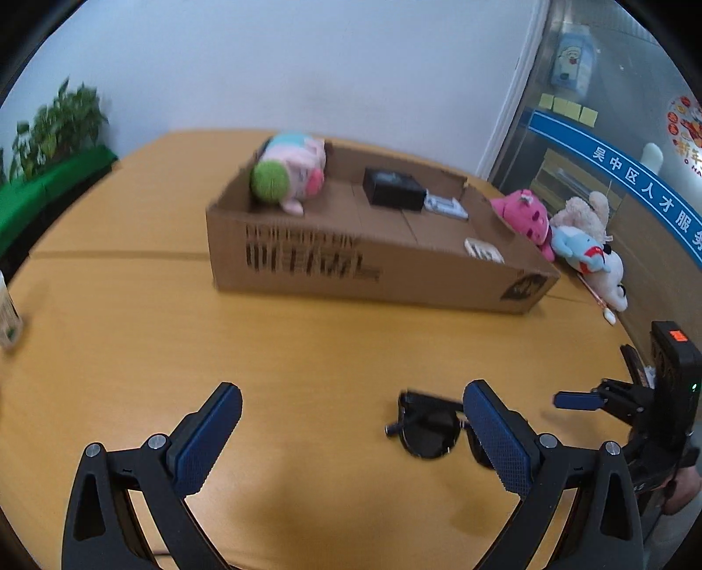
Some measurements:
Operator: Is the sunglasses @ (428,432) more than 300 mm from where the picture was taken?
Robot: No.
Operator: Given point (354,114) and point (485,397), return the one closer to the camera.
Robot: point (485,397)
Operator: Which has more distance from the camera: point (274,514) or point (378,151)?
Robot: point (378,151)
Operator: distance the sunglasses @ (428,432) and point (485,397)
Give it in mm. Digits only.
Robot: 134
Operator: Determine whether point (163,119) is positioned at a distance of less than 300 mm from the camera.
Robot: No.
Operator: distance camera point (360,135)
Give it in mm. Digits only.
Robot: 872
Operator: Could you tell me how far apart point (360,135) and point (274,514) really are (mm)? Digits only.
Robot: 1070
